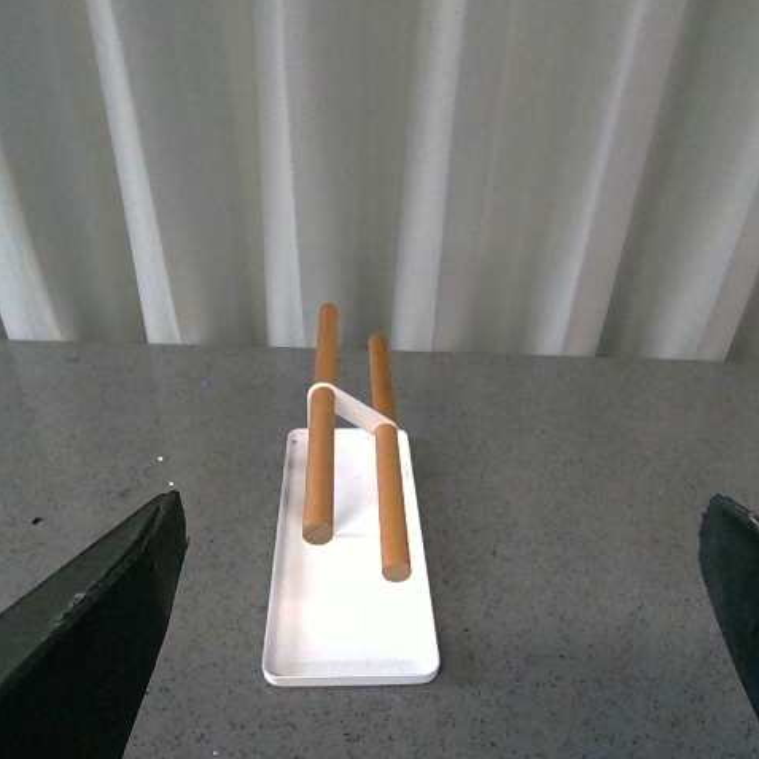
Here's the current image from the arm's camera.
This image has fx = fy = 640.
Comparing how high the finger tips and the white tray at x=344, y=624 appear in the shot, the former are higher.
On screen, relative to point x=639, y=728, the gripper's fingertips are higher.
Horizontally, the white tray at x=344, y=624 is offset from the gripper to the left.
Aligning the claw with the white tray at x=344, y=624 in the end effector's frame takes 1.2 inches to the left and 10.4 inches down.
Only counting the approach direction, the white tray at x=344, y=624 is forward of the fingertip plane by 7.8 inches.
